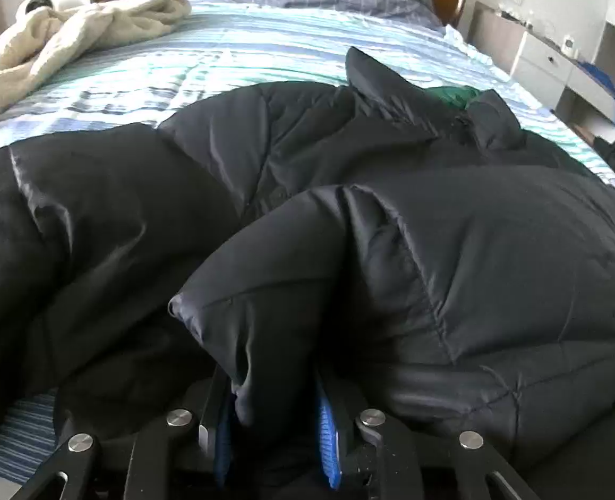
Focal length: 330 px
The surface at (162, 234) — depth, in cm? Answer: 11.5 cm.
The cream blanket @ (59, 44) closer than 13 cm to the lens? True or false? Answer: false
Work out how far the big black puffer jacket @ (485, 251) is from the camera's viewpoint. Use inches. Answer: Maybe 4.0 in.
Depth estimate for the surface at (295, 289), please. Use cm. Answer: It's 9.1 cm away.
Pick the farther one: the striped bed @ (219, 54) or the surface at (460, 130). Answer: The striped bed @ (219, 54) is further.
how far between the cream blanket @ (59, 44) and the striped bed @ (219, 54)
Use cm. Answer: My estimate is 23.6 cm.
